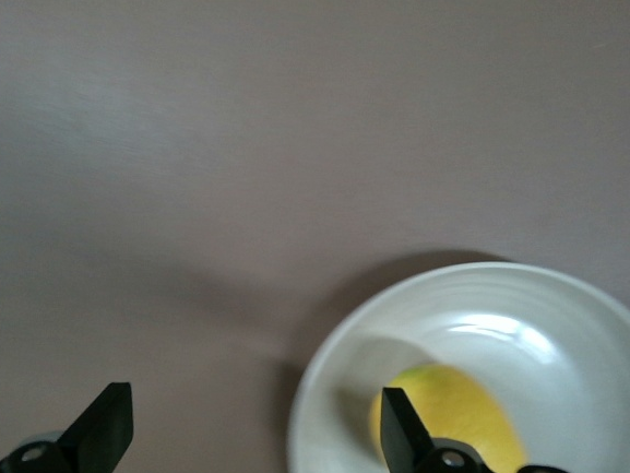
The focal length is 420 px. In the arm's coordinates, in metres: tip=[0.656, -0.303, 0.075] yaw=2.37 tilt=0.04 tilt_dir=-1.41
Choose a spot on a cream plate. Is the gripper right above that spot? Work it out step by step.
Cream plate: at (541, 335)
Going straight down, the gripper lands at: (271, 347)
Gap right in the picture ≈ 0.146 m
Gap up in the picture ≈ 0.008 m
Picture right, in the arm's axes = (cos(yaw), sin(yaw)) = (cos(2.37), sin(2.37)) = (-0.717, 0.697)
Picture up, in the arm's axes = (-sin(yaw), cos(yaw)) = (-0.697, -0.717)
Move = gap right × picture right + gap up × picture up = 0.146 × (-0.717, 0.697) + 0.008 × (-0.697, -0.717) = (-0.110, 0.096) m
Goal = tip + move = (0.656, -0.303) + (-0.110, 0.096) = (0.546, -0.207) m
Distance to move = √((-0.110)² + 0.096²) = 0.146 m
Lined up (within 0.02 m)? 0.146 ≥ 0.02, so no
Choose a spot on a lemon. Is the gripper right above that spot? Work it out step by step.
Lemon: at (453, 405)
Going straight down, the gripper lands at: (271, 347)
Gap right in the picture ≈ 0.084 m
Gap up in the picture ≈ -0.010 m
Picture right, in the arm's axes = (cos(yaw), sin(yaw)) = (cos(2.37), sin(2.37)) = (-0.717, 0.697)
Picture up, in the arm's axes = (-sin(yaw), cos(yaw)) = (-0.697, -0.717)
Move = gap right × picture right + gap up × picture up = 0.084 × (-0.717, 0.697) + (-0.010) × (-0.697, -0.717) = (-0.053, 0.066) m
Goal = tip + move = (0.656, -0.303) + (-0.053, 0.066) = (0.603, -0.237) m
Distance to move = √((-0.053)² + 0.066²) = 0.085 m
Lined up (within 0.02 m)? 0.085 ≥ 0.02, so no
